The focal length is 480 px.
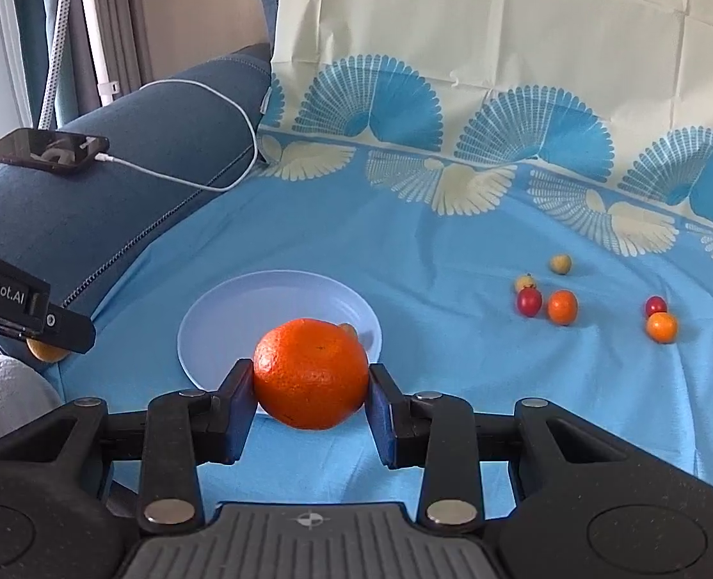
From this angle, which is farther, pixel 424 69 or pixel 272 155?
pixel 272 155

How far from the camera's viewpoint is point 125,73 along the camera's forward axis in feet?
3.273

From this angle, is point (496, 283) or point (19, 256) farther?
point (496, 283)

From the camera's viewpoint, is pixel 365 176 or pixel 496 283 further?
pixel 365 176

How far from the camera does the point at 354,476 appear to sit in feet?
1.186

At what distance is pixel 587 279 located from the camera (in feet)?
1.863

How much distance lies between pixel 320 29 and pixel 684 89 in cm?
63.1

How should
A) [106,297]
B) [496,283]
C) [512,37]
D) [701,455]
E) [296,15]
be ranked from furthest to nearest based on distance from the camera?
1. [296,15]
2. [512,37]
3. [496,283]
4. [106,297]
5. [701,455]

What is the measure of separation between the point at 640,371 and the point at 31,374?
1.995 feet

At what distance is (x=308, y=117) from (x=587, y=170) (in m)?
0.481

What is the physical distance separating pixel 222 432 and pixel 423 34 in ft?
2.518

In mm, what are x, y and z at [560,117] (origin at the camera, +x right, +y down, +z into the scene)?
(338, -272, 695)

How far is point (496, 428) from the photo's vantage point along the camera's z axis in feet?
0.309

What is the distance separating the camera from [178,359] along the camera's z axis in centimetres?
45.0

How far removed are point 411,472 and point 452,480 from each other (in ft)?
1.061

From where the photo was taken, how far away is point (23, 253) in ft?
1.266

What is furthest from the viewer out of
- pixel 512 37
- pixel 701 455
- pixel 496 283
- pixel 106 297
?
pixel 512 37

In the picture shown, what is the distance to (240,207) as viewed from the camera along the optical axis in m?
0.677

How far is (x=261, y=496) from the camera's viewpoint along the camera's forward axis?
1.134 feet

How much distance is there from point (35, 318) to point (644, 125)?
31.86 inches

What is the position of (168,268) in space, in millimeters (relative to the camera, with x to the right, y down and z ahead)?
(-233, -25, 563)

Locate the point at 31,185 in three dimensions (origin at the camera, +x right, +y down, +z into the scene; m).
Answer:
(-0.344, -0.107, 0.418)

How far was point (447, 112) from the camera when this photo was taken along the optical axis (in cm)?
74.8
